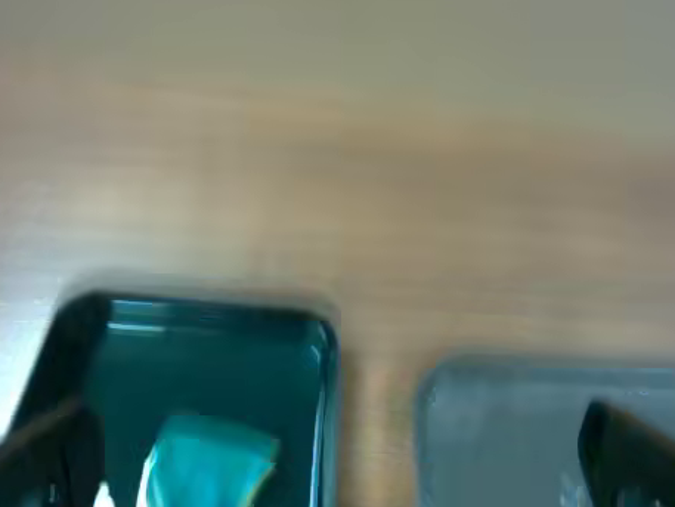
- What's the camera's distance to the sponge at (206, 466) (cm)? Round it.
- 27 cm, roughly.
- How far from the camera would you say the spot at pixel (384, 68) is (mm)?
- Approximately 482 mm.
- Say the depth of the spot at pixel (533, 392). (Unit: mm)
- Somewhere near 351 mm.
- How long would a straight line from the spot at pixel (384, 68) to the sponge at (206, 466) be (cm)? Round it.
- I'd say 39 cm.
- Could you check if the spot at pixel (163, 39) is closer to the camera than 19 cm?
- No
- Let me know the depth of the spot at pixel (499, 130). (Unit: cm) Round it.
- The spot at pixel (499, 130) sits about 51 cm away.
